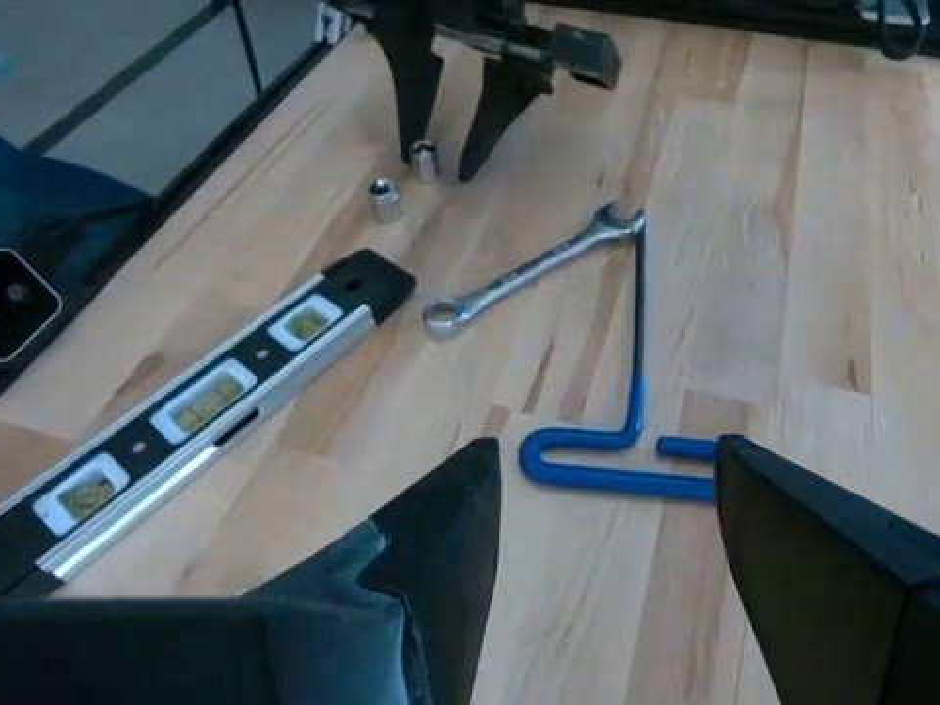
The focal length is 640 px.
Estimate the straight-line distance from the gripper tips to the blue-handled bent key seen at <623, 441>. 176mm
